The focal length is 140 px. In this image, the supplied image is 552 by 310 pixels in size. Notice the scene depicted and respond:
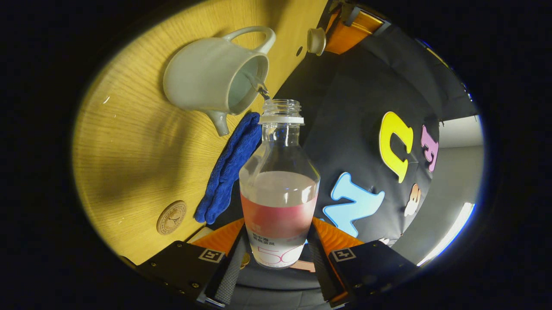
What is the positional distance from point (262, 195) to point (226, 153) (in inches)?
9.67

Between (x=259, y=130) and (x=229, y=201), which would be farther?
(x=229, y=201)

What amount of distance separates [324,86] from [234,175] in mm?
514

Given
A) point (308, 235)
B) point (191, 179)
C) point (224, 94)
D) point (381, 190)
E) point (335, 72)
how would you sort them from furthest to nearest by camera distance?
1. point (381, 190)
2. point (335, 72)
3. point (191, 179)
4. point (308, 235)
5. point (224, 94)

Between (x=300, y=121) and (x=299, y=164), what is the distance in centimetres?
3.0

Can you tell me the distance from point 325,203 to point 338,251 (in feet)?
1.470

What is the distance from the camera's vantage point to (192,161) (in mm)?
191

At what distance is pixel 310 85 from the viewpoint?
46.9 centimetres

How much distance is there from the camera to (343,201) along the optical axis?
46.7 cm

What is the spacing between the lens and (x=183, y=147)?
15.2 cm

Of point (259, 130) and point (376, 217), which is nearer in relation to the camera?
point (259, 130)

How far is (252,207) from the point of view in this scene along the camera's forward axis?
8.1 cm

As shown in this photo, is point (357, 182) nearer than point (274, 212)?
No

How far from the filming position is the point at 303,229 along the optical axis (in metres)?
0.090

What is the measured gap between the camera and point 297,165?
8.3cm

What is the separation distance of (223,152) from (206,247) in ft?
0.847

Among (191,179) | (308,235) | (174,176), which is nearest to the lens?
(308,235)

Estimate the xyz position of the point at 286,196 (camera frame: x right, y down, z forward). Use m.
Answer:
(0.005, 0.024, 0.074)

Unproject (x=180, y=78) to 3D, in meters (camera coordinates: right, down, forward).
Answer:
(-0.066, -0.063, 0.061)

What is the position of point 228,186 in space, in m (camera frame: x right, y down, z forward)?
(-0.126, 0.082, 0.336)

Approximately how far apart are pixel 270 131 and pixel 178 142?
0.130 metres

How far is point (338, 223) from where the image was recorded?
0.476 m

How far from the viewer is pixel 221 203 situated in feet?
1.065
